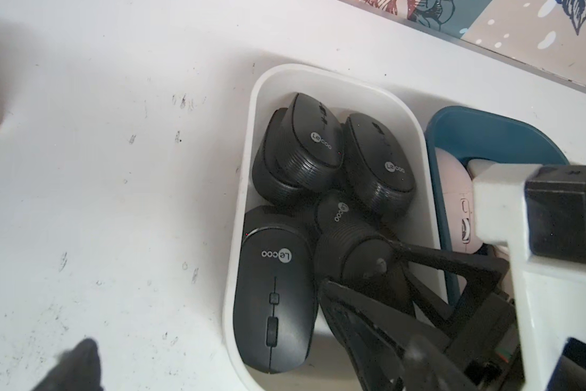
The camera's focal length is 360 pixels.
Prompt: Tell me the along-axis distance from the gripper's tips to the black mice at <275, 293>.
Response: 110 mm

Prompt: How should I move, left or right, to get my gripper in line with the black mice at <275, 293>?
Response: right

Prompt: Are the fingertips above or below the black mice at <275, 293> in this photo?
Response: below

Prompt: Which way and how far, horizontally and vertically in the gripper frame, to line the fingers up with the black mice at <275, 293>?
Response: right 17 mm, then down 99 mm

